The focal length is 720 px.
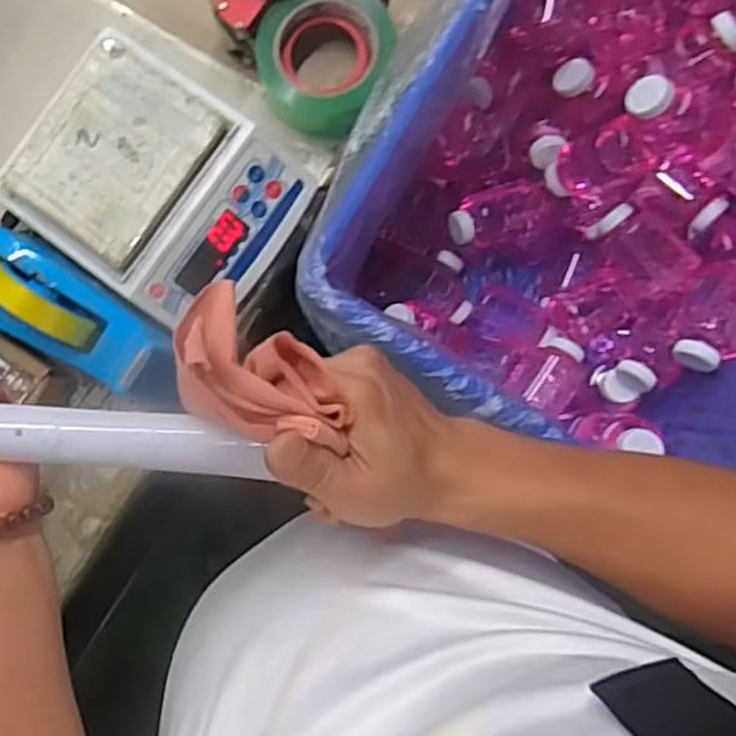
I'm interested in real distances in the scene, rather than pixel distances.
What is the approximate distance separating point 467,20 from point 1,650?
50.4 centimetres

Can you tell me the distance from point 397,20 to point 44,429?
1.497 feet

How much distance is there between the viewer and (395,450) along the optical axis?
1.062ft

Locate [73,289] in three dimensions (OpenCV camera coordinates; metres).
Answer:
(-0.231, -0.062, 0.521)

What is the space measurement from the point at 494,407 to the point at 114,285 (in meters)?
0.299

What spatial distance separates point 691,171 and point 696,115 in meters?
0.062

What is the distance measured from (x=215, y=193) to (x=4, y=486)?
29.8cm

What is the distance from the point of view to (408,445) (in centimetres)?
33.2

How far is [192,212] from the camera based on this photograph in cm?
54.7

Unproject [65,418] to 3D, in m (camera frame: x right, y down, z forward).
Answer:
(-0.152, 0.024, 0.337)

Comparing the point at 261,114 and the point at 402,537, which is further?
the point at 261,114

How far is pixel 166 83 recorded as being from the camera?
530 mm

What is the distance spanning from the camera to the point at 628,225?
2.275 feet

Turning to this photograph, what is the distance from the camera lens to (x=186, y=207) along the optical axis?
0.544 metres

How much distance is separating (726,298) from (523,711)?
49.7 centimetres

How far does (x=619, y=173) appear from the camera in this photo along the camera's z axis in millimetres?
671

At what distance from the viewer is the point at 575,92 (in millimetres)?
677

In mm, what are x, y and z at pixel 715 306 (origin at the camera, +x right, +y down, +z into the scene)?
(284, -57, 668)

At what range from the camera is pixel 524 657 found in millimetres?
301
